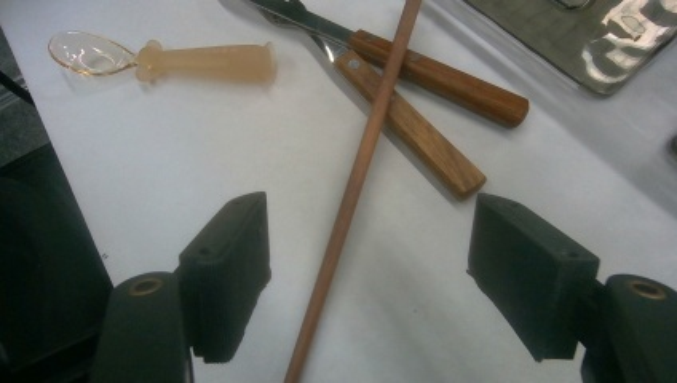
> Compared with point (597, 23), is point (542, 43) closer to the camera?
No.
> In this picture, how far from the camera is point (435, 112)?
18.1 cm.
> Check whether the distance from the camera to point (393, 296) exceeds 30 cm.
No.
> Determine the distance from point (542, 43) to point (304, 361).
19.2 cm.
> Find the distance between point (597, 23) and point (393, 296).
14.9 cm.
